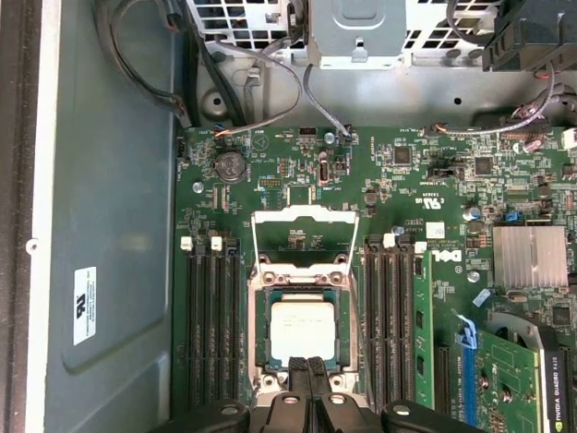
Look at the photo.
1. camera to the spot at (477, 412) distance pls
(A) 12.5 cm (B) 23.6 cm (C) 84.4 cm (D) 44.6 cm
B
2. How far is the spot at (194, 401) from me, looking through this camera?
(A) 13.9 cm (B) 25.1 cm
B
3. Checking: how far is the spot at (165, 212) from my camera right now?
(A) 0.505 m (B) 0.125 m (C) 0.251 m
C
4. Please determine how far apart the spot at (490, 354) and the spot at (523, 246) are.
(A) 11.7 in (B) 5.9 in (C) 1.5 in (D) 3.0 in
D
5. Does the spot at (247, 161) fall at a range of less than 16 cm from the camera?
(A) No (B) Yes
A
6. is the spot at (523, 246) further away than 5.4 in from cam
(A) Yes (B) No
A
